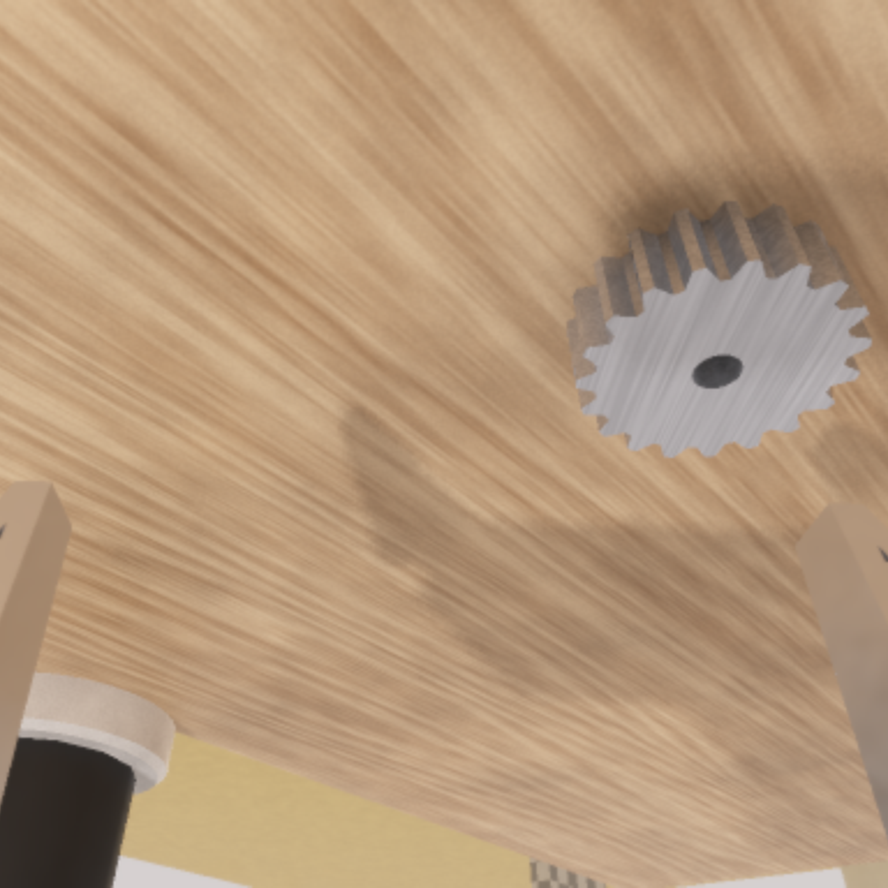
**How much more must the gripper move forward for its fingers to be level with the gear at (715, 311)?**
approx. 4.4 cm

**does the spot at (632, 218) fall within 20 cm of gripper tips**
yes

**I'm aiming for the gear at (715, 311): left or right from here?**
right

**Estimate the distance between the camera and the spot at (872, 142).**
approx. 12.6 cm

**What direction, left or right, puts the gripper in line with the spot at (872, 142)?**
right

